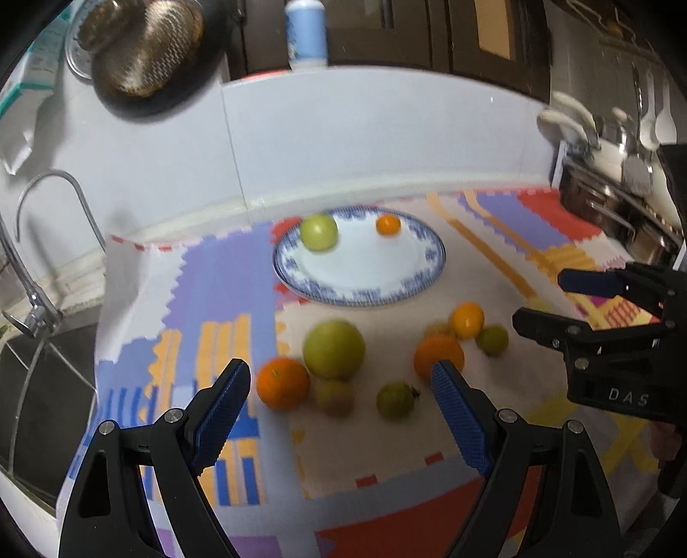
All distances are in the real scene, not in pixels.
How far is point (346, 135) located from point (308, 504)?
1.467 ft

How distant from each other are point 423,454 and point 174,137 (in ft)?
1.571

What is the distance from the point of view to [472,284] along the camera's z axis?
0.928 ft

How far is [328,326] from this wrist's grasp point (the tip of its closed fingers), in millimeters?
65

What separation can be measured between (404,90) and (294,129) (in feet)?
0.616

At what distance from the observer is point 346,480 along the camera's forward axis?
0.147 m

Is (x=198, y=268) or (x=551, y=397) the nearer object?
(x=551, y=397)

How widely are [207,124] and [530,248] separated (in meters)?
0.522

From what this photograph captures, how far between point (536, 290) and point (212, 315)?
1.287ft

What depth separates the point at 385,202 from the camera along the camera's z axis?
428 mm

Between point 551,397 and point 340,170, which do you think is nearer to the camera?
point 551,397

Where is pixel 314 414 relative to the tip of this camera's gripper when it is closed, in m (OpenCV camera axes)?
(-0.020, 0.060, 0.057)

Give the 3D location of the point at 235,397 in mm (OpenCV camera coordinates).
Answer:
(-42, 42, 93)

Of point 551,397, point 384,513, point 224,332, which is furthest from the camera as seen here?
point 224,332

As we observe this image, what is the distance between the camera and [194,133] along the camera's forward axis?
0.292 m

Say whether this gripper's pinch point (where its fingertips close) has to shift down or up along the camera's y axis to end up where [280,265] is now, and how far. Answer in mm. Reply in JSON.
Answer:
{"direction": "up", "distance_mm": 66}

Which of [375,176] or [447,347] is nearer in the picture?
[447,347]

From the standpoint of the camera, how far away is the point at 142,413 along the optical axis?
180mm

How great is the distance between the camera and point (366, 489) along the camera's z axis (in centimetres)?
14.1

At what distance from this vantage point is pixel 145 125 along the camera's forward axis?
0.829 feet

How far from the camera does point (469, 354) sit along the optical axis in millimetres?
214

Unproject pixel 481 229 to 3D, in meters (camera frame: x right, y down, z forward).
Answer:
(0.228, -0.100, 0.374)

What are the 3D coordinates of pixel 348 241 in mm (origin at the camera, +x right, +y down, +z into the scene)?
(11, -68, 358)

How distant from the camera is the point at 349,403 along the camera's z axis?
7.05 inches

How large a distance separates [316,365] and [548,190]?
0.667m

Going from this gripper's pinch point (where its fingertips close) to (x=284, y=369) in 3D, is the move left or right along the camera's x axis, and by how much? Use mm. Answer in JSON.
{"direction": "left", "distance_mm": 40}

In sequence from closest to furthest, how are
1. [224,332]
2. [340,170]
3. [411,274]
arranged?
[224,332] < [411,274] < [340,170]
